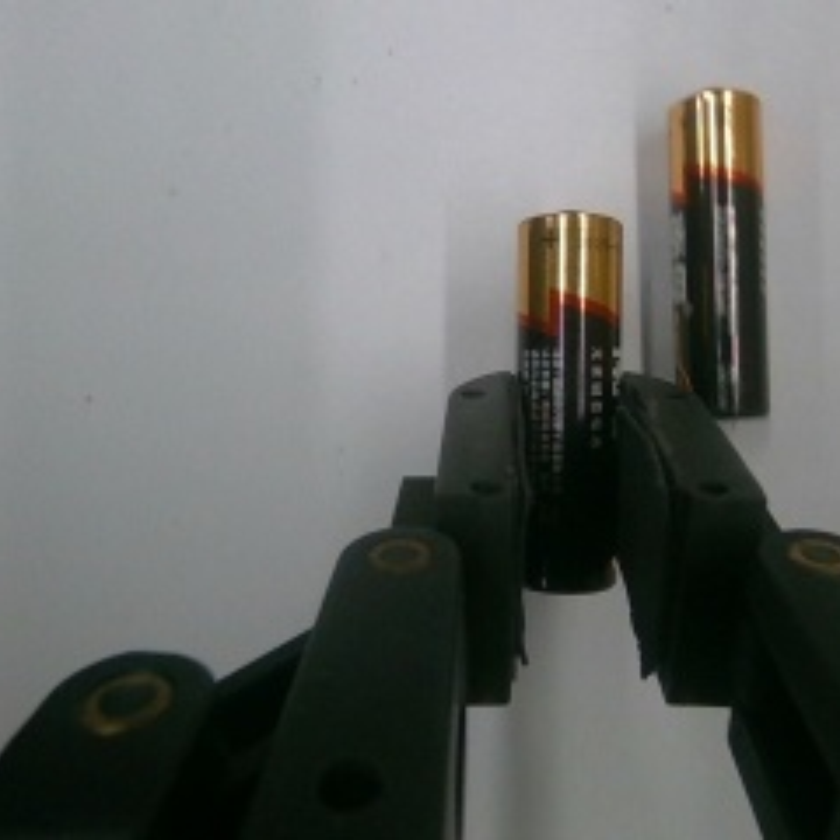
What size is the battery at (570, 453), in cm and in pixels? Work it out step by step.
Physical span ≈ 4.9 cm
Edge pixels: (570, 211), (570, 589)
Span in pixels = 589 - 211 = 378 px
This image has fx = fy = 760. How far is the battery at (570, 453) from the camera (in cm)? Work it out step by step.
Distance = focal length · physical span / span in pixels = 760 · 4.9 / 378 = 9.9 cm
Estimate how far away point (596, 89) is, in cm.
12.6
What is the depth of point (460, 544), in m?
0.076
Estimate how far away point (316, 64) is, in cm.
12.7
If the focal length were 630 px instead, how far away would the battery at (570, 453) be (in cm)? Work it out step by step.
Distance = focal length · physical span / span in pixels = 630 · 4.9 / 378 = 8.2 cm
